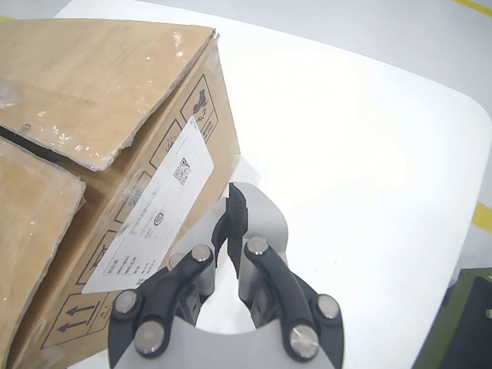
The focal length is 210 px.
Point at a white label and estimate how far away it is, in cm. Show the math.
Pixel: (154, 207)
Endpoints: (110, 291), (205, 143)
Size in pixels = √((205 − 110)² + (291 − 143)²) = 176 px
True size ≈ 12.9 cm
Distance = focal length × true size ÷ size in pixels = 210 × 12.9 ÷ 176 = 15.4 cm
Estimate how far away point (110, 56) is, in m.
0.139
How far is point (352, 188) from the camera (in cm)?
24.3
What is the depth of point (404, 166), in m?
0.238
